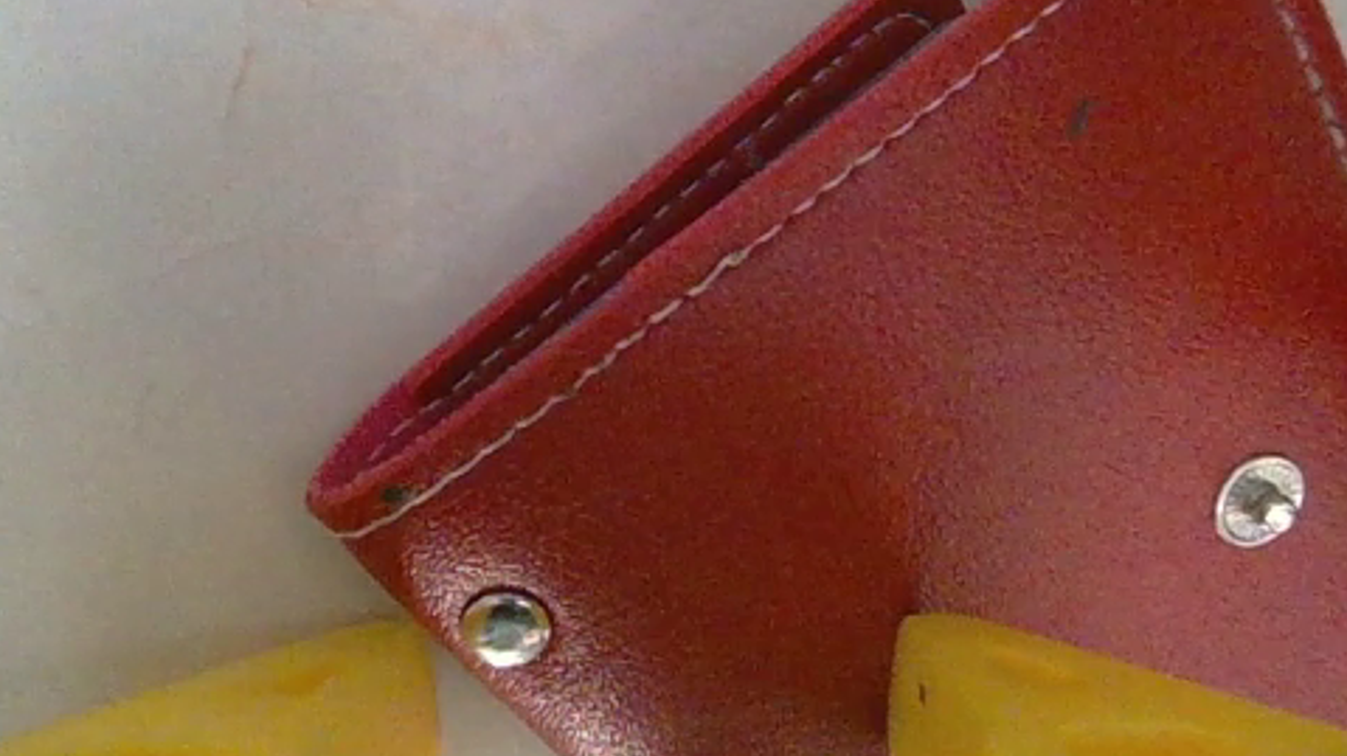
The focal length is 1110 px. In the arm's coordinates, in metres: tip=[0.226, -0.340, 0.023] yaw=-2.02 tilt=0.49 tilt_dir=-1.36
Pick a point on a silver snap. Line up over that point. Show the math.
Silver snap: pixel (1261, 498)
Spot straight below the gripper: (658, 668)
Gap right in the picture ≈ 0.053 m
Gap up in the picture ≈ 0.012 m
Picture right, in the arm's axes = (cos(yaw), sin(yaw)) = (cos(-2.02), sin(-2.02)) = (-0.434, -0.901)
Picture up, in the arm's axes = (-sin(yaw), cos(yaw)) = (0.901, -0.434)
Move = gap right × picture right + gap up × picture up = 0.053 × (-0.434, -0.901) + 0.012 × (0.901, -0.434) = (-0.012, -0.053) m
Goal = tip + move = (0.226, -0.340) + (-0.012, -0.053) = (0.214, -0.393) m
Length of the move = √((-0.012)² + (-0.053)²) = 0.054 m
Already lined up (within 0.02 m)? 0.054 ≥ 0.02, so no
